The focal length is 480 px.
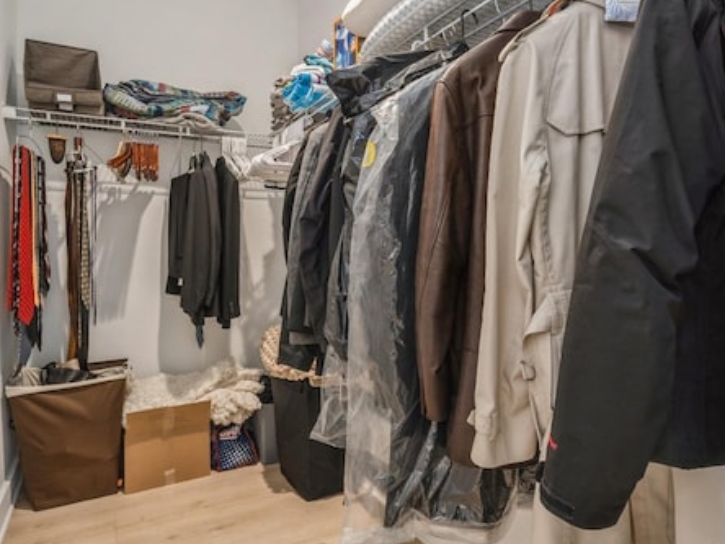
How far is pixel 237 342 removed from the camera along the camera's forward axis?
10.1 feet

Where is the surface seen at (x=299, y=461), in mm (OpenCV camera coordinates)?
(-300, 901, 2357)

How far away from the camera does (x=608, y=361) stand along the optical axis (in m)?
0.59

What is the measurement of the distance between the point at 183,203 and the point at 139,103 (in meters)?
0.56

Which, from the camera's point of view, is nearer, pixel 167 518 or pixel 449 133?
pixel 449 133

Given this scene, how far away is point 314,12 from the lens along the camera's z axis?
2.99m

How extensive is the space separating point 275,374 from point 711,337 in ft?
6.52

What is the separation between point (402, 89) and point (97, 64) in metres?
2.06

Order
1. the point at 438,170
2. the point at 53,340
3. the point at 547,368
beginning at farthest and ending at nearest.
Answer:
the point at 53,340 → the point at 438,170 → the point at 547,368

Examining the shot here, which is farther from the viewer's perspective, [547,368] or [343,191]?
[343,191]

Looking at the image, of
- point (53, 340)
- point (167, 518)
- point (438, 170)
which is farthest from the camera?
point (53, 340)

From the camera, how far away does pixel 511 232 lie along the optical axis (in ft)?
2.82

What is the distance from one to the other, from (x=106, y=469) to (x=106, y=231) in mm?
1257

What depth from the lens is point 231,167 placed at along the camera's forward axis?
2.56m

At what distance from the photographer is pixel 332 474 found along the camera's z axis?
2.36m

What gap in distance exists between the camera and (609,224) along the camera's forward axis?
23.7 inches

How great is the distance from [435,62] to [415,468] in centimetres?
96

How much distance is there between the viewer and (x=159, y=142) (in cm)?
282

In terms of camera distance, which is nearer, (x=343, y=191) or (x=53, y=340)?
(x=343, y=191)

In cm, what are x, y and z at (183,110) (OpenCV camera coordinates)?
(-97, -89, 258)

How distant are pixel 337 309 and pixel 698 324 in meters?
0.79

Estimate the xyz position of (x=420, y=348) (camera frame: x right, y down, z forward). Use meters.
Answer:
(0.11, 0.15, 0.94)

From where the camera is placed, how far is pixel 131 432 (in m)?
2.39
